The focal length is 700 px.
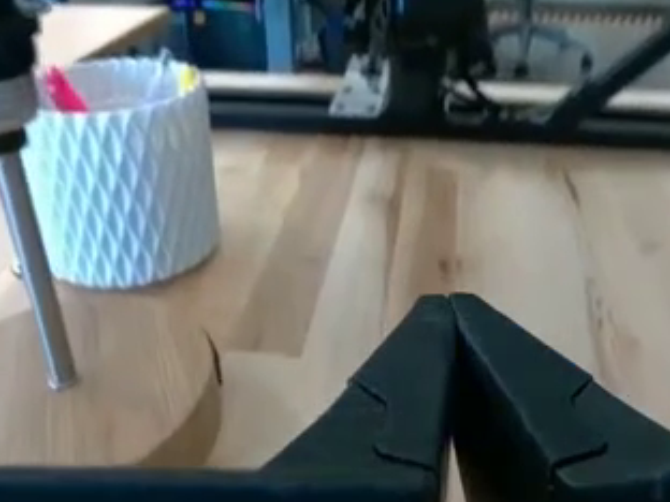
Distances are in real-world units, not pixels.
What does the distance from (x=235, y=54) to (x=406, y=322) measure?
7.746ft

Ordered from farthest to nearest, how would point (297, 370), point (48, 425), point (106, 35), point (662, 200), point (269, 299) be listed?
point (106, 35), point (662, 200), point (269, 299), point (297, 370), point (48, 425)

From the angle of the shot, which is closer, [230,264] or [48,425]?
[48,425]

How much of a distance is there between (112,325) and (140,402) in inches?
2.52

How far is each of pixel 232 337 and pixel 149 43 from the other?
35.85 inches

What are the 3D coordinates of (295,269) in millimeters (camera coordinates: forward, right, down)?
(478, -26, 12)

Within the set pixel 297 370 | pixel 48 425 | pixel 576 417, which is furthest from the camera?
pixel 297 370

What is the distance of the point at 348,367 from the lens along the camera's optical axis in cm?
39.2

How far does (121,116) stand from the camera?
0.401m

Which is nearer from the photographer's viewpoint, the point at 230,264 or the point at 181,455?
the point at 181,455

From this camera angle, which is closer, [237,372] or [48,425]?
[48,425]

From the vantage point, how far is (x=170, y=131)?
0.422 metres

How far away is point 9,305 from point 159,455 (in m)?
0.201

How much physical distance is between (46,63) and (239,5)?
1383 mm

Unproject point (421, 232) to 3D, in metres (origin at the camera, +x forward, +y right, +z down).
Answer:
(0.514, 0.065, -0.014)

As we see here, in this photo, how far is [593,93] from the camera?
0.614 m

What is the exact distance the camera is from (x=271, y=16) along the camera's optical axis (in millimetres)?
2117

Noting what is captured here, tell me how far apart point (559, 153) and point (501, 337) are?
575mm

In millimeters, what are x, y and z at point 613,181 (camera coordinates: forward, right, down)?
(572, 237, -59)

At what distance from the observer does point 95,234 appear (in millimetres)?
437

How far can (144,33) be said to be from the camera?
117.6cm

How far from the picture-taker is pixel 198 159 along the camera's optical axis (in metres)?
0.449

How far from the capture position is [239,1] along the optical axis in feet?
7.312
